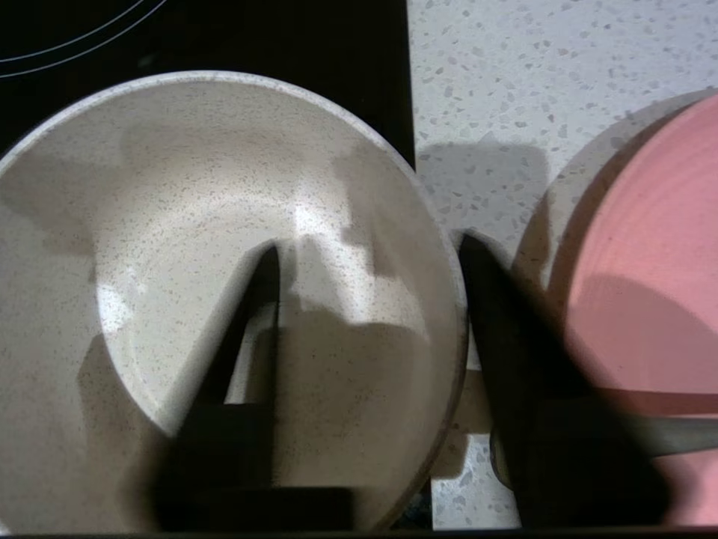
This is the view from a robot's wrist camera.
Question: Which object lies further away from the lens, the cream-white bowl at (75, 299) or the black cooktop at (1, 29)?
Answer: The black cooktop

Question: When you look at this photo, can you tell me which of the two, the spot at (112, 391) or the pink plate at (687, 247), is positioned farther away from the camera that took it?
Answer: The pink plate at (687, 247)

Question: Give the depth of the spot at (651, 266) relative to the camera.
Answer: 16.8 centimeters

Question: What's the camera depth reading for the spot at (619, 115)?
Answer: 18.1 centimeters

Question: At what distance from the camera does the spot at (608, 301) appear?
Answer: 16.5 centimeters

